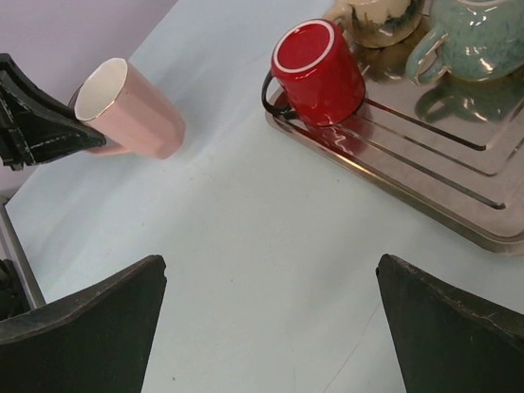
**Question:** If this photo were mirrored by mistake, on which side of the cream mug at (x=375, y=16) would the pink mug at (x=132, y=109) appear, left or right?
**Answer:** right

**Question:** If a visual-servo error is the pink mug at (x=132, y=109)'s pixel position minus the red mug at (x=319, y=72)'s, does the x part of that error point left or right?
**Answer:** left

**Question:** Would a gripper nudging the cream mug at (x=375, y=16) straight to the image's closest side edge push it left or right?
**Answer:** right

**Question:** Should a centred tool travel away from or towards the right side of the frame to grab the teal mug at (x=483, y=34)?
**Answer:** towards

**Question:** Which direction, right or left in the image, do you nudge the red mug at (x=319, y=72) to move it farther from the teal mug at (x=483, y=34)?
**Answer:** left

